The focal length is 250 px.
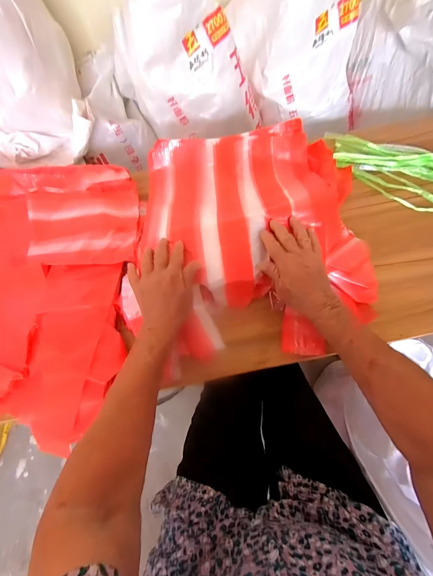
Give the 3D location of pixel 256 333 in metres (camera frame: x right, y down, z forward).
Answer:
(0.064, 0.074, 0.411)

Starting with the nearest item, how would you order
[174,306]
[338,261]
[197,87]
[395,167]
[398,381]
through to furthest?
1. [398,381]
2. [174,306]
3. [338,261]
4. [395,167]
5. [197,87]

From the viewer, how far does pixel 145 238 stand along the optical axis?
0.444 meters

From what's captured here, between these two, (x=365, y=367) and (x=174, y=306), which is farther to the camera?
(x=174, y=306)

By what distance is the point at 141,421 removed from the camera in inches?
11.12

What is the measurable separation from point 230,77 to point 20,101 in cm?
46.1

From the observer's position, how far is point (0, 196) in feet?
1.652

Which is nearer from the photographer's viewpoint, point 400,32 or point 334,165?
point 334,165

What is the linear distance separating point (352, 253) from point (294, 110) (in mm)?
525

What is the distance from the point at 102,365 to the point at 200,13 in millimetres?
704

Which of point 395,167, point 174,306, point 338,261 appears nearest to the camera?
point 174,306

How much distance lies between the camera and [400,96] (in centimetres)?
70.1

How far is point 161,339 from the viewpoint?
1.098 ft

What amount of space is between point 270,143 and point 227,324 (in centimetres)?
37.4

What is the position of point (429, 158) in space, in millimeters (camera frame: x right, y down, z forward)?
(440, -269, 524)

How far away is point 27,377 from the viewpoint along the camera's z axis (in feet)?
1.237

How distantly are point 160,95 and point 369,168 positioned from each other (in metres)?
0.509

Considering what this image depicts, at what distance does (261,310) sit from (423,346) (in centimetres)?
32.2

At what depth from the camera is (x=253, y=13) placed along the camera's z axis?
594 millimetres

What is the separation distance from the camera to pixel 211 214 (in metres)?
0.433

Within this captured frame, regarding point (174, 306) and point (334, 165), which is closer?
point (174, 306)

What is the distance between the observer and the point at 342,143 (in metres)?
0.586

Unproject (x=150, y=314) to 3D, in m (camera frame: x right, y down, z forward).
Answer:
(-0.091, 0.037, 0.349)
